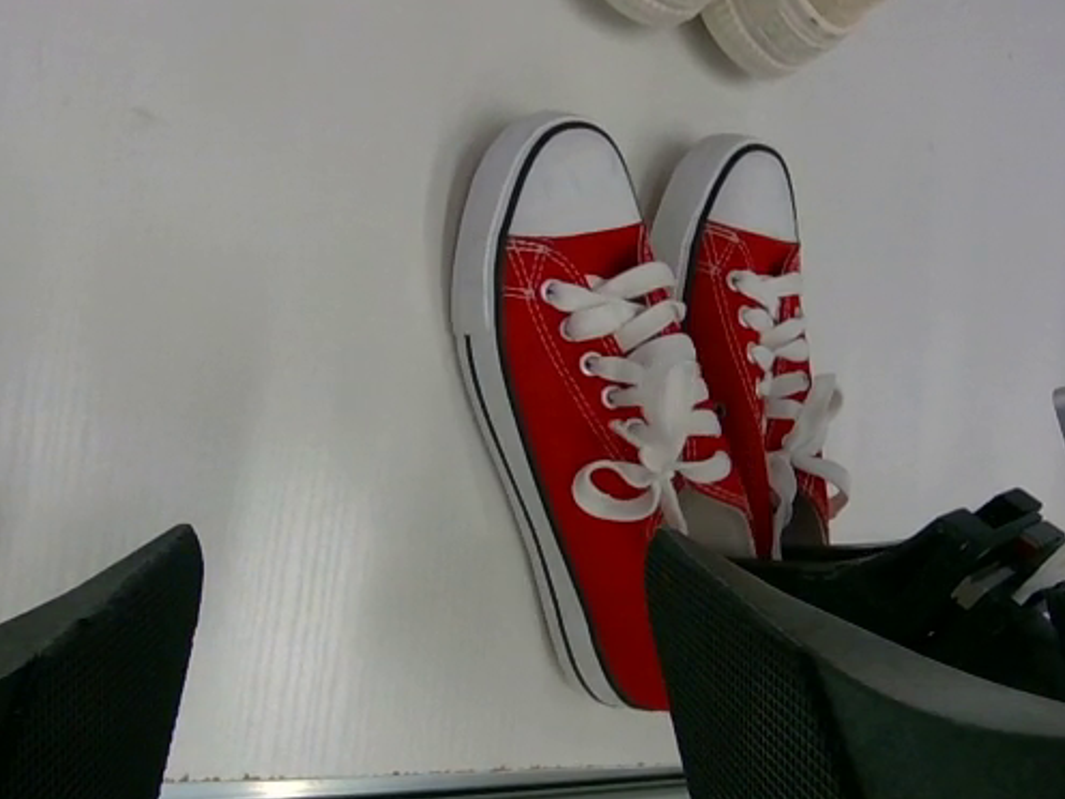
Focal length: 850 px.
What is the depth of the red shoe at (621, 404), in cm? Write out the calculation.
Real size ≈ 8.4 cm
Edge pixels: (491, 448), (700, 378)
Size in the image = sqrt((700 - 491)^2 + (448 - 378)^2) = 220 px
Depth = focal length * real size / size in the image = 850 * 8.4 / 220 = 32.5 cm
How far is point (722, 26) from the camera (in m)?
0.396
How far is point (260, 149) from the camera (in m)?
0.296
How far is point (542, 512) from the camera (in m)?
0.329
